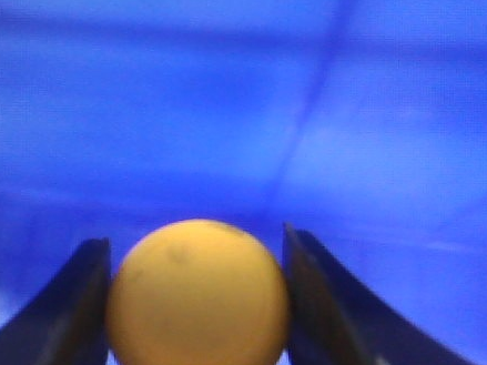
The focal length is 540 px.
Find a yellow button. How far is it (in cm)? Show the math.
Position in the image: (198, 308)
Endpoints: (107, 312), (288, 312)
Apparent size = 288 - 107 = 181 px
True size ≈ 3.3 cm
Distance = focal length × true size / apparent size = 540 × 3.3 / 181 = 9.8 cm
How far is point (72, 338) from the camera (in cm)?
8.3
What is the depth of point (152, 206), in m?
0.181
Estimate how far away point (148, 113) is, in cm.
11.9
